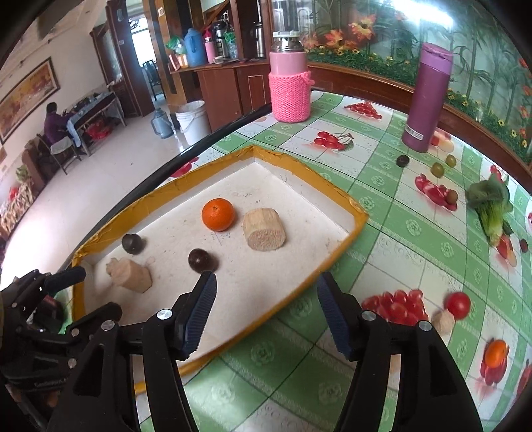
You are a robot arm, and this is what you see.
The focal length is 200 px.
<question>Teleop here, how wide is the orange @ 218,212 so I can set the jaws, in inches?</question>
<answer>Approximately 1.4 in.</answer>
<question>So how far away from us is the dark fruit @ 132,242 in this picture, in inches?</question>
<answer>Approximately 7.9 in.</answer>
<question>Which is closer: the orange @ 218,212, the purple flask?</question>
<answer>The orange is the nearer one.</answer>
